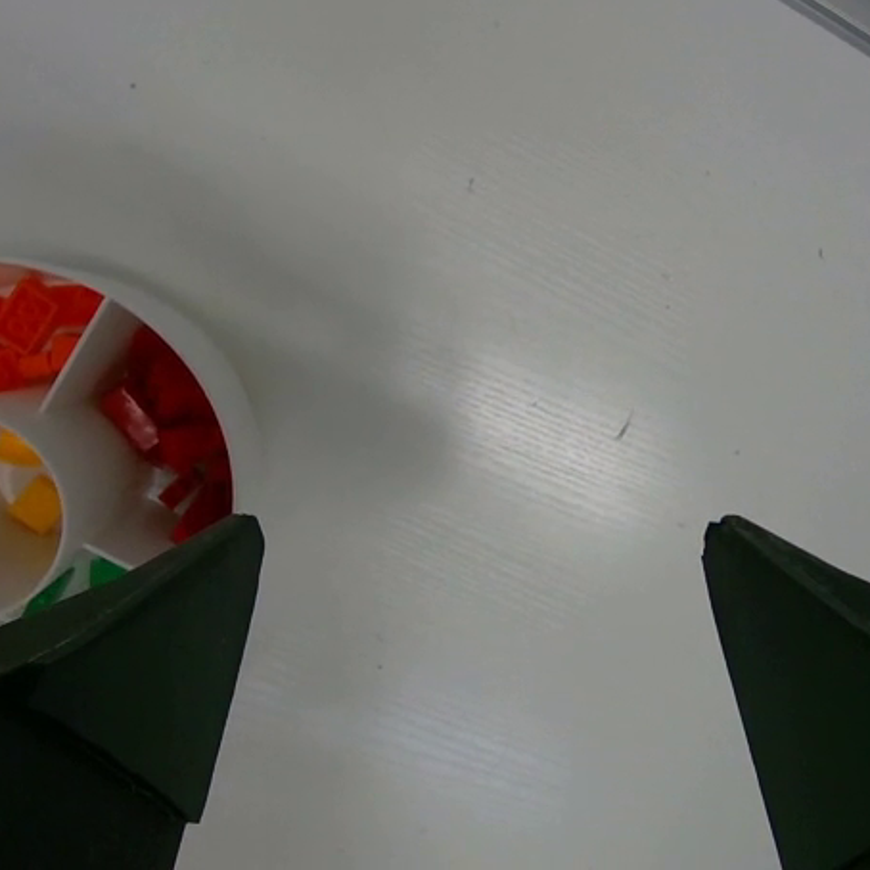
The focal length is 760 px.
In this picture, the yellow lego at (35, 506) is left of the gripper or right? Reply in plain English.
Answer:
Left, no doubt.
With 5 inches more along my pointing direction, would I still be short of the yellow lego at (35, 506)? Answer yes or no.
Answer:
No.
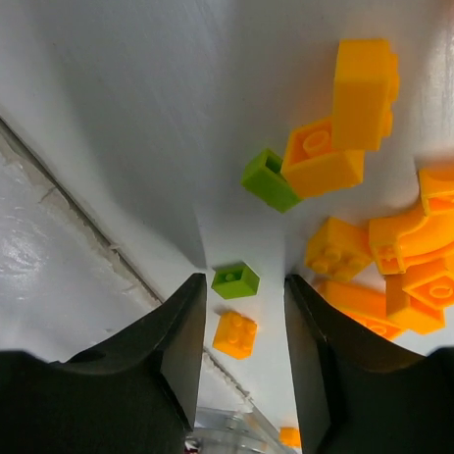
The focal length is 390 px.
In this picture, the square orange lego at (316, 169) is left of the gripper or right? Reply in plain English.
Answer:
Right, no doubt.
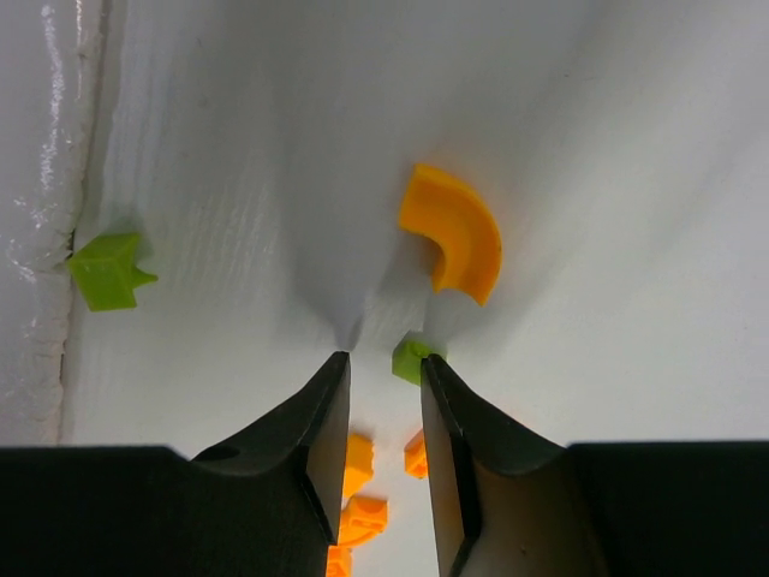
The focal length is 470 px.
In this picture, the green lego at (102, 269) is left of the gripper or right? Reply in plain English.
Answer:
Left, no doubt.
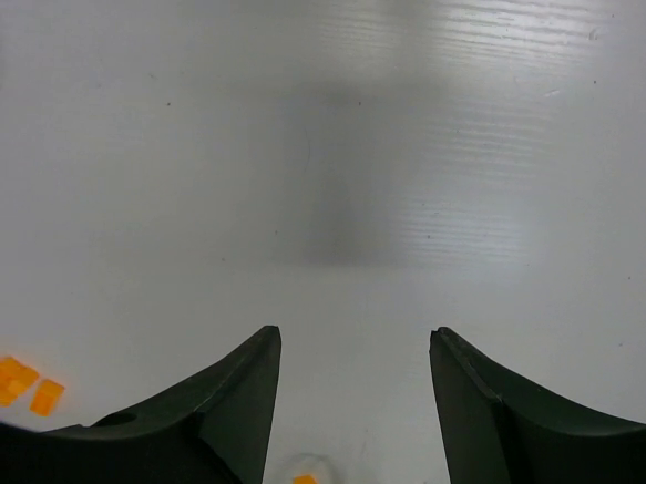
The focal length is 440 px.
In this picture, the small orange lego at (48, 393) is left of the gripper or right? Reply in plain English.
Answer:
Left, no doubt.
